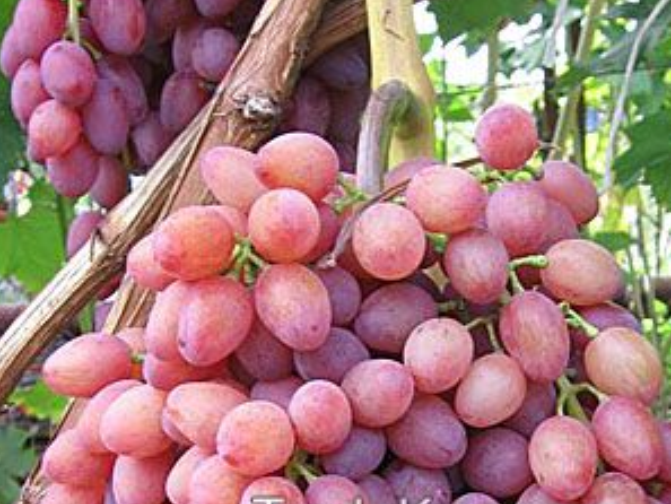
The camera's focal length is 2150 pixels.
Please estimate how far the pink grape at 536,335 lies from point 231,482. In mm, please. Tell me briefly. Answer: Close to 98 millimetres.
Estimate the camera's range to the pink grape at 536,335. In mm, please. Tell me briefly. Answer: I'd estimate 618 millimetres.
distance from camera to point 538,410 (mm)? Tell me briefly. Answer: Looks like 637 millimetres.
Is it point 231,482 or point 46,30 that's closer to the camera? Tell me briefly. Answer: I'd say point 231,482.
